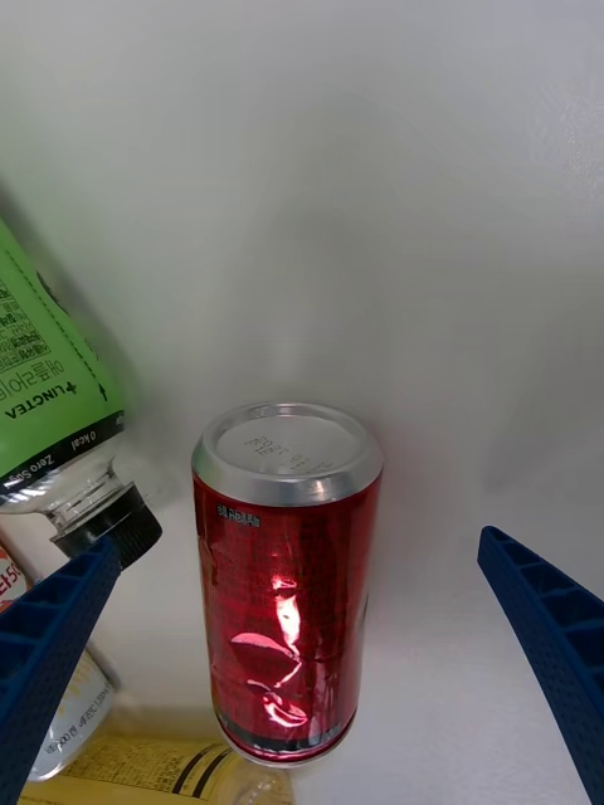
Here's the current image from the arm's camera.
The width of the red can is 5 centimetres.
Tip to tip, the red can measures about 11 centimetres.
